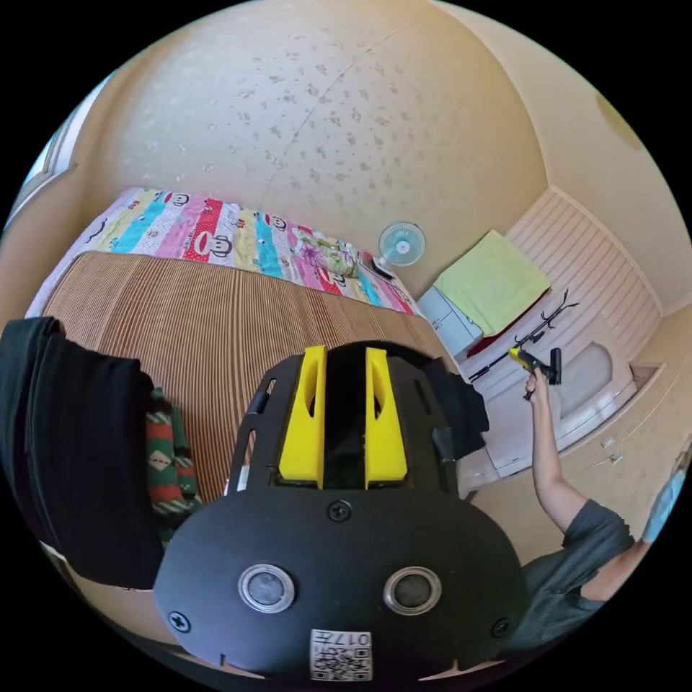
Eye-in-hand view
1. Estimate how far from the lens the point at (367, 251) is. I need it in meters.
1.798
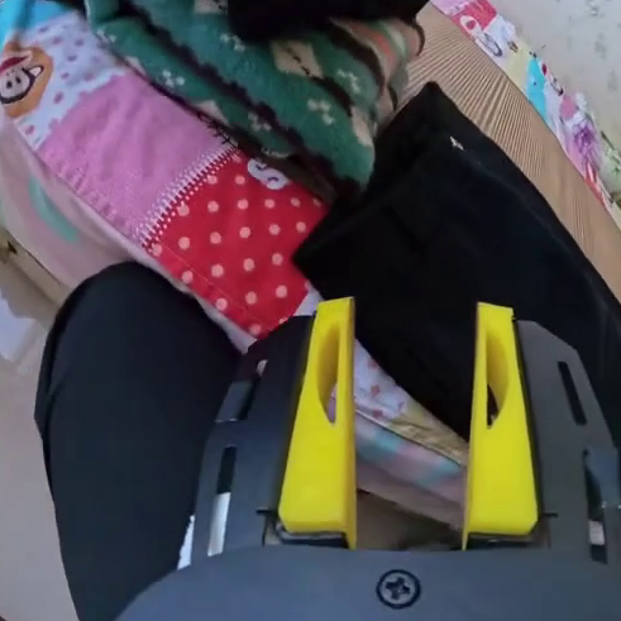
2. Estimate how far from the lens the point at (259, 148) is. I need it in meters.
0.306
